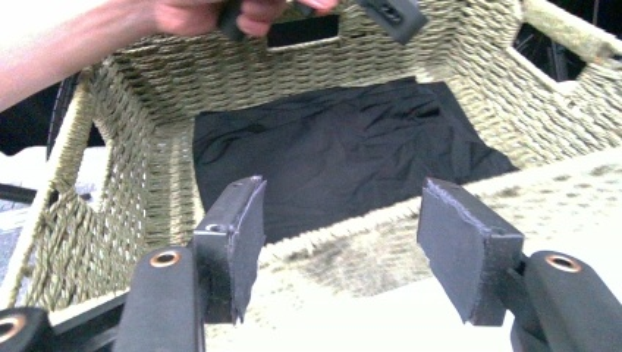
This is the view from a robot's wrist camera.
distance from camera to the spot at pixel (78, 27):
0.20 m
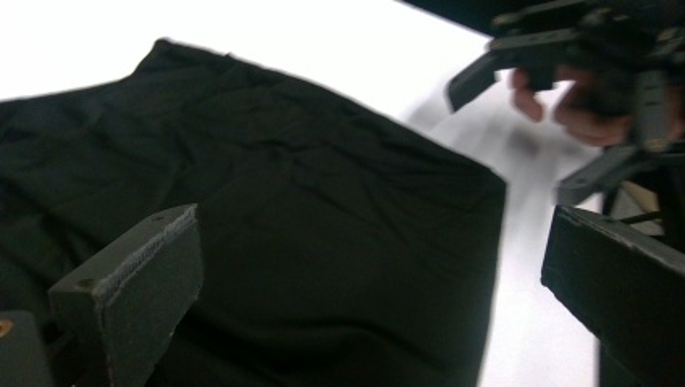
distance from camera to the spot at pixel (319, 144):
0.22 m
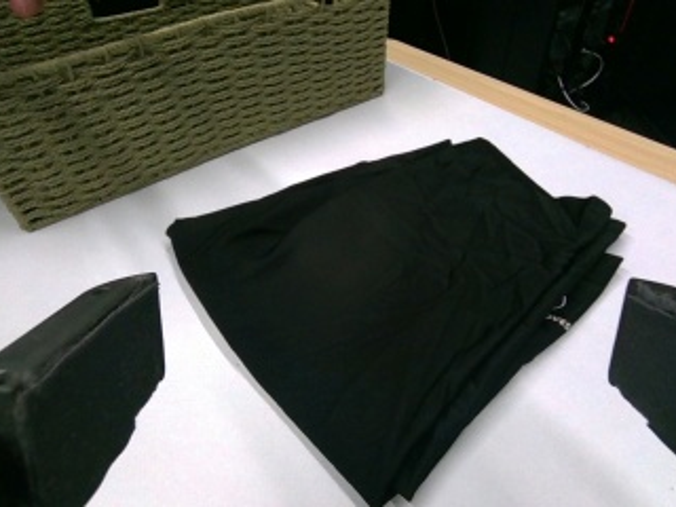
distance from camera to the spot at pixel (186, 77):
0.38 m
